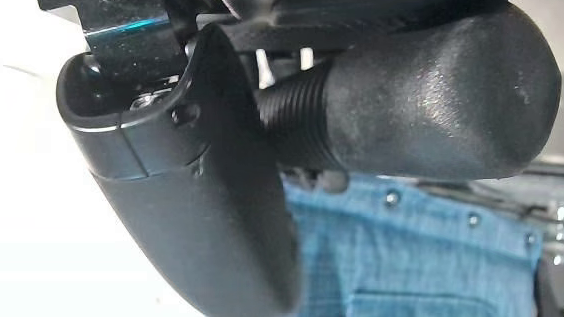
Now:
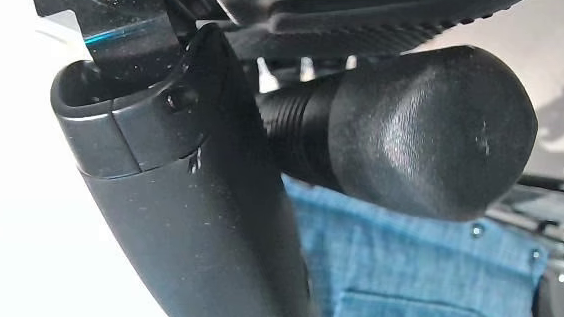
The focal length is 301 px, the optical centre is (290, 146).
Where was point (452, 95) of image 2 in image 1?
[492, 50]
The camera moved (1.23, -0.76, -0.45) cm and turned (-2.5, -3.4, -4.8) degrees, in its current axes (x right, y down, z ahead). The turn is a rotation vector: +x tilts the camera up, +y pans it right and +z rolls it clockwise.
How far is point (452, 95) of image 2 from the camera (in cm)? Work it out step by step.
Same point in image 1: (492, 50)
Lens distortion: small
Corrected for the turn = (492, 50) rotated by (2.5, 3.4, 4.8) degrees = (531, 50)
Disparity in x = 531 − 452 = 79 px
Pixels from centre = 531 − 290 = 241 px
Depth = (focal length × move right − pixels from centre × move ahead) / disparity = (301 × 1.23 − 241 × (-0.45)) / 79 = (370.23 − (-108.45)) / 79 = 478.68 / 79 = 6.1 cm
